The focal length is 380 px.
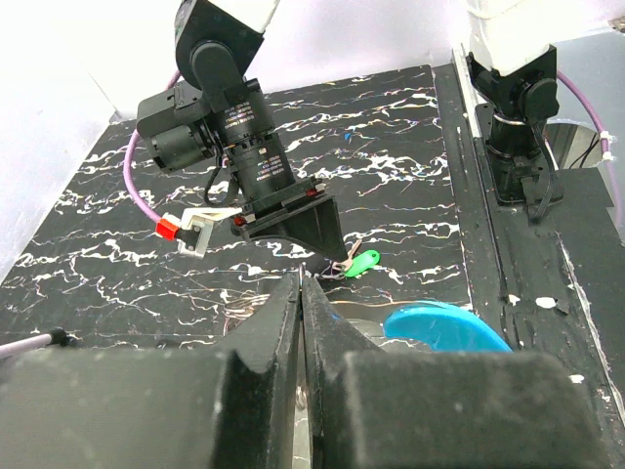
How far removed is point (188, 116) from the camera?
34.2 cm

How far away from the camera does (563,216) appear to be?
428 mm

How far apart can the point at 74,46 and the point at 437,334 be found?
0.919 metres

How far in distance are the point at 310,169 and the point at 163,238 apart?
0.246 metres

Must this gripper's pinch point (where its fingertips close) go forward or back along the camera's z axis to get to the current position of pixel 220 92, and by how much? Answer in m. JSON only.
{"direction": "forward", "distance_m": 0.172}

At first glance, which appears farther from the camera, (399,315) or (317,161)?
(317,161)

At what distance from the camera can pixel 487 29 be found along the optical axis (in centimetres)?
36.7

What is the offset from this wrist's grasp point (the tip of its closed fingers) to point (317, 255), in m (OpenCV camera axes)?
(0.018, 0.004, 0.336)

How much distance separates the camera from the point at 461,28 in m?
0.663

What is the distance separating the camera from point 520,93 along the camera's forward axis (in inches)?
15.96

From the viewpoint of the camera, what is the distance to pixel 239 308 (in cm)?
46.6

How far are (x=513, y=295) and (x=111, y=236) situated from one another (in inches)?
22.68

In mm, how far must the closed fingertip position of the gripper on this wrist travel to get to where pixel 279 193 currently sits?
222

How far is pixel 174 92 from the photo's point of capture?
1.162ft

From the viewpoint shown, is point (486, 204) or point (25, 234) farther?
point (25, 234)

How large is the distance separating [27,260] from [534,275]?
2.454ft

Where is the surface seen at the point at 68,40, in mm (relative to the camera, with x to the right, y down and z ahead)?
(-481, -401, 769)

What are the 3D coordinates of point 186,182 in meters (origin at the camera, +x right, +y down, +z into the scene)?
(-0.204, -0.095, 0.653)

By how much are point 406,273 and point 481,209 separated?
0.132m

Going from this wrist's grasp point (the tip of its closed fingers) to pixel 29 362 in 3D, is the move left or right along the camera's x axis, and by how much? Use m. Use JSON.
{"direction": "left", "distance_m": 0.022}

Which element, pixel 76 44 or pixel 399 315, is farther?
pixel 76 44

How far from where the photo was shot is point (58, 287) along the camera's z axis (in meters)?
0.575

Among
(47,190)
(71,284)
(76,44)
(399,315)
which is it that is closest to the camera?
(399,315)

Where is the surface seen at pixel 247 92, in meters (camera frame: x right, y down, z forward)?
(-0.050, -0.127, 0.333)

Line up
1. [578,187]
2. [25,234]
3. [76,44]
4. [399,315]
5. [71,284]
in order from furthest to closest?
[76,44]
[25,234]
[71,284]
[578,187]
[399,315]

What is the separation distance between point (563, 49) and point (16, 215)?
0.962 meters

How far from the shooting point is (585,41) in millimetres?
611
